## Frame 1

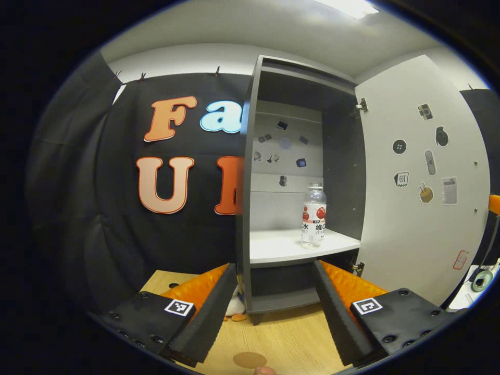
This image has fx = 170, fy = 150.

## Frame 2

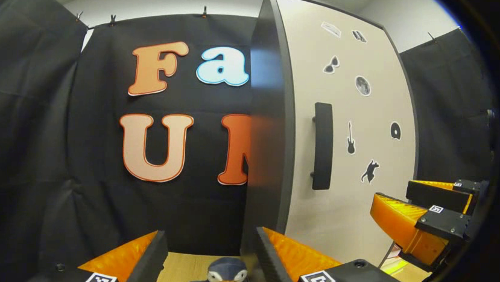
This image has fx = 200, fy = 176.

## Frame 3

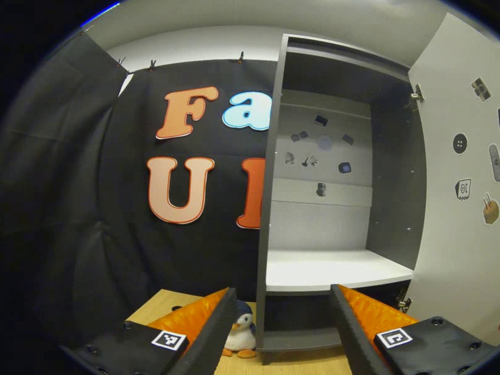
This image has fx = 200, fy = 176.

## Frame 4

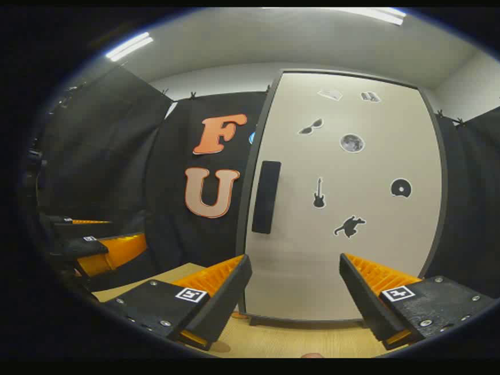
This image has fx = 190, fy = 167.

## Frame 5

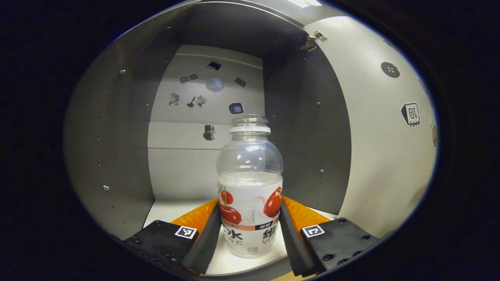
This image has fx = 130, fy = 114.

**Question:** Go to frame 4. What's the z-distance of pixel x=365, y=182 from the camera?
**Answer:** The camera sees pixel x=365, y=182 at a depth of 27.0 centimeters.

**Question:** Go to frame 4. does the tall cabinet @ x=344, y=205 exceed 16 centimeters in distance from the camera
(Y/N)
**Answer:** Y.

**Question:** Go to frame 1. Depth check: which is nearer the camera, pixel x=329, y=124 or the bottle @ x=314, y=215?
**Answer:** Between pixel x=329, y=124 and the bottle @ x=314, y=215, the lens is nearest to the bottle @ x=314, y=215.

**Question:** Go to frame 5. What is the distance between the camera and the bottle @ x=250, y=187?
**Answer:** The image puts the bottle @ x=250, y=187 at a depth of 9.0 centimeters.

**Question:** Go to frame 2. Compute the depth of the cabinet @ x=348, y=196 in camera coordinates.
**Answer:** Measured from the camera, the cabinet @ x=348, y=196 is 32.6 centimeters away.

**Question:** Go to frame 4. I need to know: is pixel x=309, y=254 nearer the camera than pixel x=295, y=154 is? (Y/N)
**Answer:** Y.

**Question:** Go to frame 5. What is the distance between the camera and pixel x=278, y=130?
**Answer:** In camera coordinates, pixel x=278, y=130 has a depth of 36.0 centimeters.

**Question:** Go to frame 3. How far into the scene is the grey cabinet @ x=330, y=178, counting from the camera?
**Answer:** The distance from the camera to the grey cabinet @ x=330, y=178 comes out to 61.5 centimeters.

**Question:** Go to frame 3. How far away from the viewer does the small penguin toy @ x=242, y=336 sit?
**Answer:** The camera sees the small penguin toy @ x=242, y=336 at a depth of 39.6 centimeters.

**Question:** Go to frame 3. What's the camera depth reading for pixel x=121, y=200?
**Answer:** From where the picture was taken, pixel x=121, y=200 is about 86.1 centimeters away.

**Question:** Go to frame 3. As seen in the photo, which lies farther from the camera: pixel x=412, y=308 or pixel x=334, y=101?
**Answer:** As for pixel x=412, y=308 and pixel x=334, y=101, the farther away is pixel x=334, y=101.

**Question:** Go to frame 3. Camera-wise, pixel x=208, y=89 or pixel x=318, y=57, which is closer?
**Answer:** The nearer to the camera, of pixel x=208, y=89 and pixel x=318, y=57, is pixel x=318, y=57.

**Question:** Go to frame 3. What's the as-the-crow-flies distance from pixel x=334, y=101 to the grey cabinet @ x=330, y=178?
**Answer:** Pixel x=334, y=101 and the grey cabinet @ x=330, y=178 sit about 34.0 centimeters from each other.

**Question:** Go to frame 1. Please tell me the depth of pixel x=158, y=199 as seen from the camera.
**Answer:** Pixel x=158, y=199 appears at a camera distance of 76.8 centimeters.

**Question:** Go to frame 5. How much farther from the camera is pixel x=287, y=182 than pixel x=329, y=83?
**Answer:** Relative to pixel x=329, y=83, pixel x=287, y=182 is further back by 11.5 centimeters.

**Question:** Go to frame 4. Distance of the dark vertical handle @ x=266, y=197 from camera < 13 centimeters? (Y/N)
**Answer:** N.

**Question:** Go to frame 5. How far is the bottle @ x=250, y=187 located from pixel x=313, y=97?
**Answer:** From the bottle @ x=250, y=187 to pixel x=313, y=97 it is 26.5 centimeters.

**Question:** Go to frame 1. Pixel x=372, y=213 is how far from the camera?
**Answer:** Pixel x=372, y=213 is at a depth of 38.4 centimeters.

